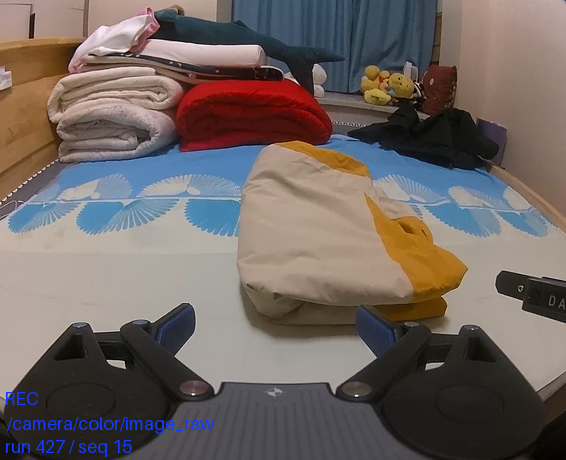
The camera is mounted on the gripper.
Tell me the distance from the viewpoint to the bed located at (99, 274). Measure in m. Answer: ~0.399m
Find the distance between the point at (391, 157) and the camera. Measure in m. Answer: ~1.012m
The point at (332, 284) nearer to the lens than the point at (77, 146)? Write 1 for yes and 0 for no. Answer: 1
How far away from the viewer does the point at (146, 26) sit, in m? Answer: ~0.790m
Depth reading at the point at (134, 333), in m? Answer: ~0.080m
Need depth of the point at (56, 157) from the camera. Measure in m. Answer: ~0.905m
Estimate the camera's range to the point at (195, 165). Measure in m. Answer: ~0.843m
